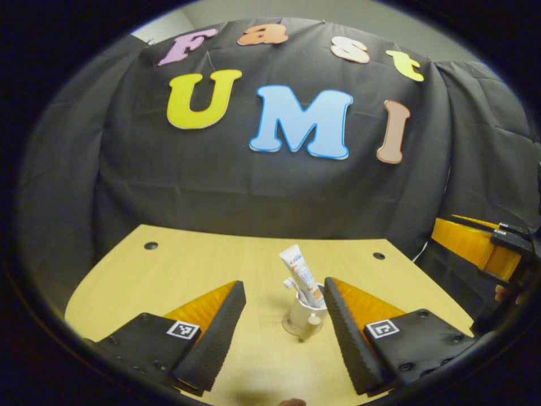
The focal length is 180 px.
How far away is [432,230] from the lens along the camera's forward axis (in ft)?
2.347

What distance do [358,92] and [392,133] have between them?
23.4cm

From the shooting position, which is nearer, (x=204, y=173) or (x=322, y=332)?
(x=322, y=332)

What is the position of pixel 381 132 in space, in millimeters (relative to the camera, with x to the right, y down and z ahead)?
(430, -318, 558)

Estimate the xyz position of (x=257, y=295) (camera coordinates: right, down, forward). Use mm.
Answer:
(-40, 290, 440)

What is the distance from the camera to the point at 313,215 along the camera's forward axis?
0.698 metres

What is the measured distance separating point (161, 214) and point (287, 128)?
0.641 meters

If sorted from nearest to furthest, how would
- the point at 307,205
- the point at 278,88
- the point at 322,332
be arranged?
the point at 322,332 → the point at 278,88 → the point at 307,205

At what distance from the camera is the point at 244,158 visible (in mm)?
605

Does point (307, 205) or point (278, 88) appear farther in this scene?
point (307, 205)

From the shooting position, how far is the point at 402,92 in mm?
464

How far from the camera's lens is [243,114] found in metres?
0.541

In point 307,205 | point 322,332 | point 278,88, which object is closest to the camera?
point 322,332

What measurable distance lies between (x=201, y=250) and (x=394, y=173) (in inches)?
33.96

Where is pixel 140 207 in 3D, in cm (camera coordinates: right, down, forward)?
(-59.4, 1.7, 66.7)

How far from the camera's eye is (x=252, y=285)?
1.571ft

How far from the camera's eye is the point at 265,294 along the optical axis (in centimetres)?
44.5

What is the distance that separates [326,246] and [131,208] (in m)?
0.918

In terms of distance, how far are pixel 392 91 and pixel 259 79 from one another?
0.533 m

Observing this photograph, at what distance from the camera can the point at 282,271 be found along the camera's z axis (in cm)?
55.2

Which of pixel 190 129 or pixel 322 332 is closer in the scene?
pixel 322 332

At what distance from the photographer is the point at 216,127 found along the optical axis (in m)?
0.556

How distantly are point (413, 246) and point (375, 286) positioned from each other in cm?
61.2
